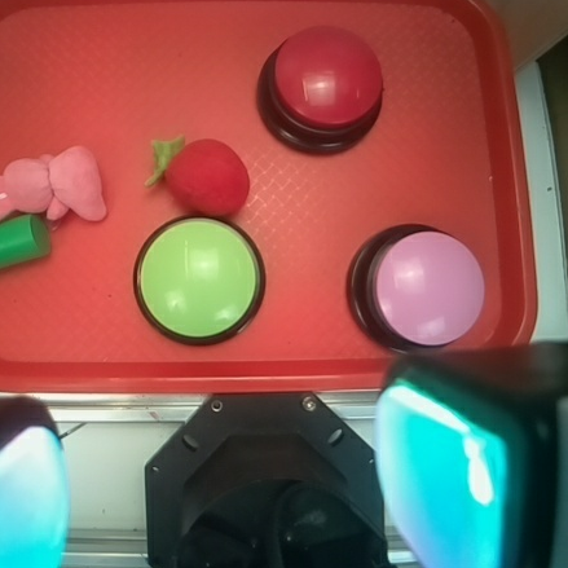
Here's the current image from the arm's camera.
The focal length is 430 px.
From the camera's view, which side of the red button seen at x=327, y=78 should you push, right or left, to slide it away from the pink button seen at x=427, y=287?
right

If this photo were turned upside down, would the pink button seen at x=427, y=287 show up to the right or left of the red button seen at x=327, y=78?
left

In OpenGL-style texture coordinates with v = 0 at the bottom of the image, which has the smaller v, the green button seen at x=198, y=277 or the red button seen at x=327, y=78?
the green button

